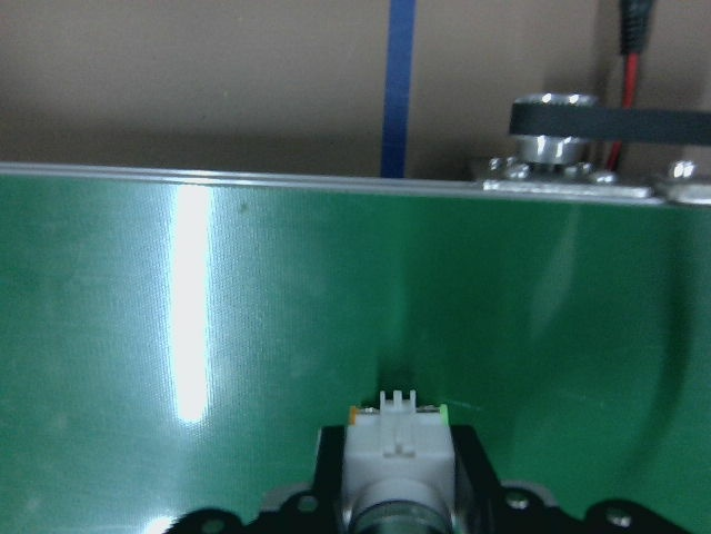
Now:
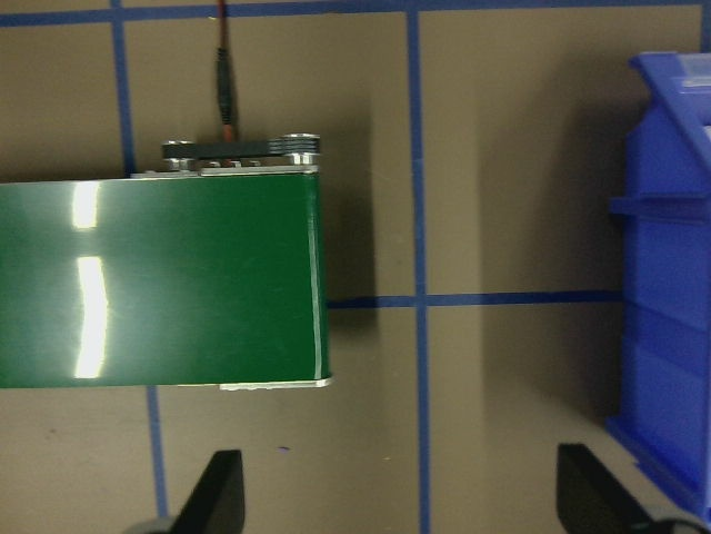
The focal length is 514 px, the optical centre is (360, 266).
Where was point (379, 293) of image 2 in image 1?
out of view
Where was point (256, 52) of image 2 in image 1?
out of view
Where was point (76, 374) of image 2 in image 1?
out of view
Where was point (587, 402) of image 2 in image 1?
out of view
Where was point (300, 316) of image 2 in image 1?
out of view
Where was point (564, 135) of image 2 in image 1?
out of view
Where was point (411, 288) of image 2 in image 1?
out of view
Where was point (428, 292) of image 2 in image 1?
out of view
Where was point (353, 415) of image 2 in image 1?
out of view
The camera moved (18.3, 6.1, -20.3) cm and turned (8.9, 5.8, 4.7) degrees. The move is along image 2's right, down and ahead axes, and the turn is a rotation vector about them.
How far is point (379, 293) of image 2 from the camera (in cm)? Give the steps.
Same point in image 1: out of view, so can't triangulate
Estimated depth ≈ 44.0 cm
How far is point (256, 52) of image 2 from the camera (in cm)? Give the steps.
Same point in image 1: out of view, so can't triangulate
Estimated depth ≈ 41.1 cm
